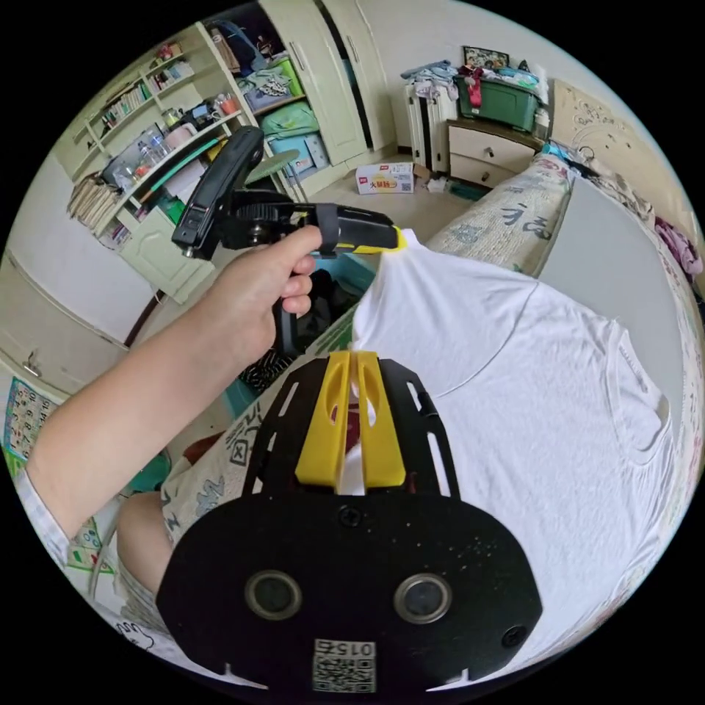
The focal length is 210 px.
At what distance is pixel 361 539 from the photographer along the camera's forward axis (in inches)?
1.58

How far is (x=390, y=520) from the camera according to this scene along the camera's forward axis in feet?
0.144

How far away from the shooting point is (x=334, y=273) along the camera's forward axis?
2.988 ft

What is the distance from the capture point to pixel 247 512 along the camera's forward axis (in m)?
0.043
